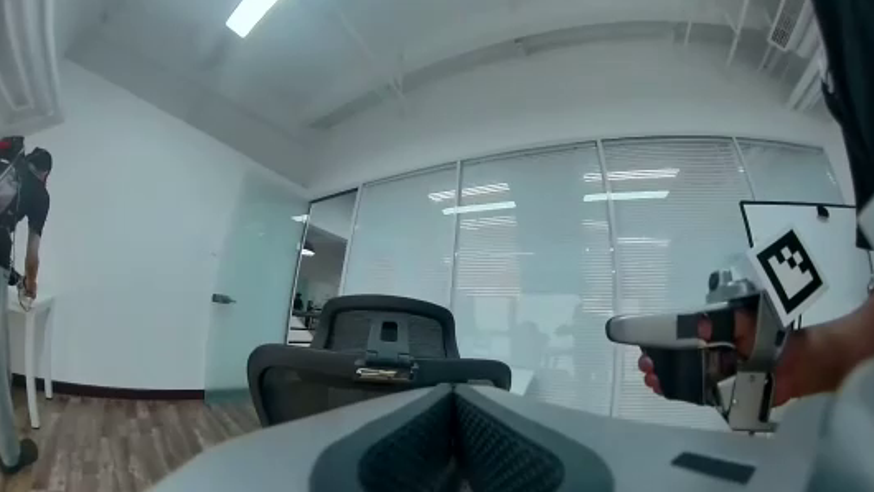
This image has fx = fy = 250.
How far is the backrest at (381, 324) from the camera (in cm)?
53.6
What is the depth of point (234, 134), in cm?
190.7
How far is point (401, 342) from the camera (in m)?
0.391
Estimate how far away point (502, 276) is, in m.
1.634
